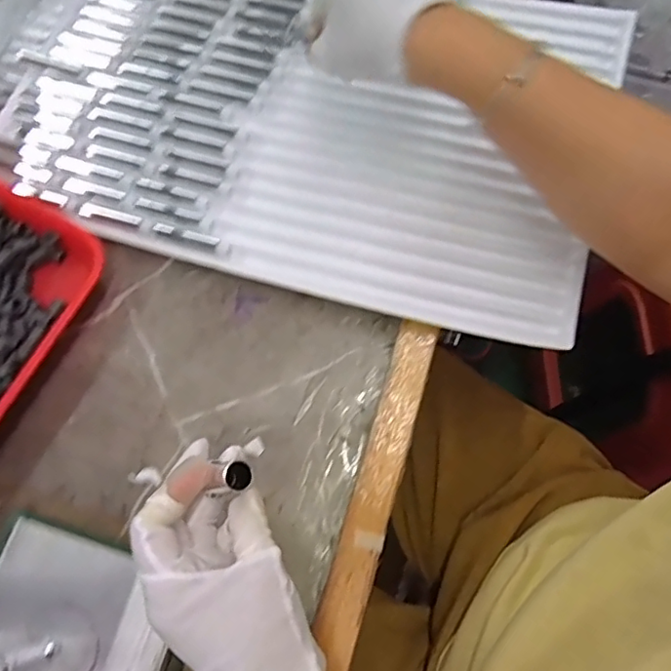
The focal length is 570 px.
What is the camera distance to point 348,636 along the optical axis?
0.358 m

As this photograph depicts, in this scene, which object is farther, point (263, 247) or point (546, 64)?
point (263, 247)

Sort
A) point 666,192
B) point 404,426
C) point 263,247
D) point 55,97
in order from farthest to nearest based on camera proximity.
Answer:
point 55,97
point 263,247
point 404,426
point 666,192

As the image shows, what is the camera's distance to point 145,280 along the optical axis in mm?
470

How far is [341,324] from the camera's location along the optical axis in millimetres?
456

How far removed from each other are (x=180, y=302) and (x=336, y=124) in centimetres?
20.1

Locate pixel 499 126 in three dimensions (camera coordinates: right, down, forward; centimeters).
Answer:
(10.5, -13.3, 36.9)

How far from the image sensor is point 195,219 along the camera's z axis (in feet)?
1.490

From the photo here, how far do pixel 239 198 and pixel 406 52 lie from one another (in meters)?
0.175

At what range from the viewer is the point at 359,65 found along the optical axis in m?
0.383

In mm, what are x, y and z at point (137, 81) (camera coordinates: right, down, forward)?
(-170, -218, 503)

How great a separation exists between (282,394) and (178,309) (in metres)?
0.110

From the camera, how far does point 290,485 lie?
40.7 centimetres

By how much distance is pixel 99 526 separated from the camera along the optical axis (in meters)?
0.406

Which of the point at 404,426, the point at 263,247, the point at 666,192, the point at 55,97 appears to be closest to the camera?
the point at 666,192

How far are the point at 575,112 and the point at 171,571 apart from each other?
0.342m

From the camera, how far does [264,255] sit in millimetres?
447

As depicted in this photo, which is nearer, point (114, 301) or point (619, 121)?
point (619, 121)

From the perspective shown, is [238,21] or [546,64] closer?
[546,64]

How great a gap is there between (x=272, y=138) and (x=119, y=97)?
13.6 cm

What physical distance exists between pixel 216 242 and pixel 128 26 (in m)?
0.235

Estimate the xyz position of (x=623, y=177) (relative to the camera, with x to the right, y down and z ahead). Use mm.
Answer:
(171, -94, 343)

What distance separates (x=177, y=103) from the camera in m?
0.494
